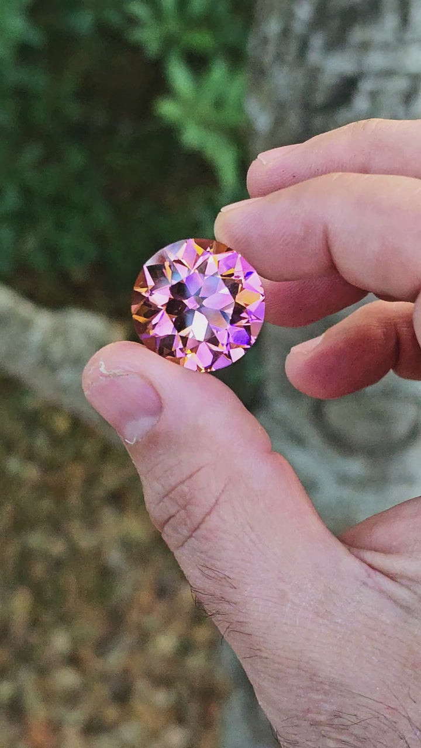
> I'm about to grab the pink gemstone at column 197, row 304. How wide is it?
2.3 centimeters
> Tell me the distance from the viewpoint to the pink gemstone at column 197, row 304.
16.5 centimeters
